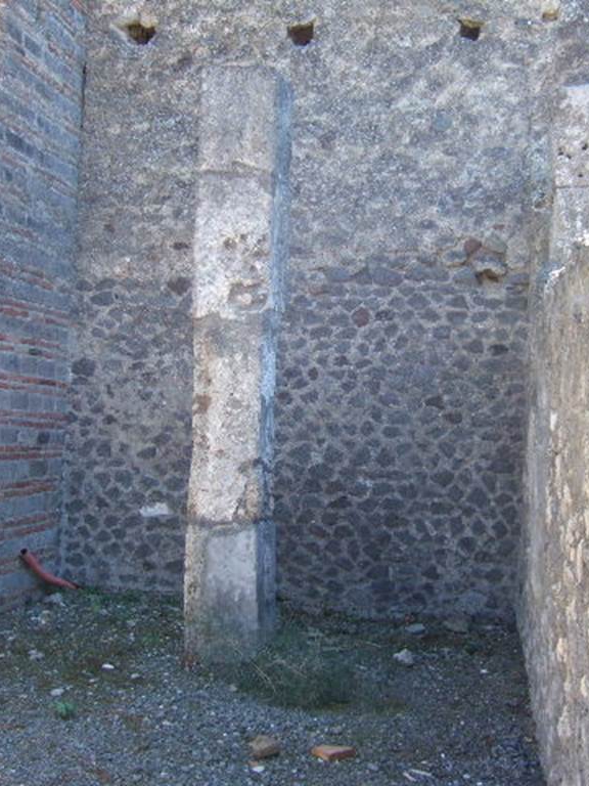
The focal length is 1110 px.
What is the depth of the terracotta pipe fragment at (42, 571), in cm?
738.7
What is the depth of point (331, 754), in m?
4.766
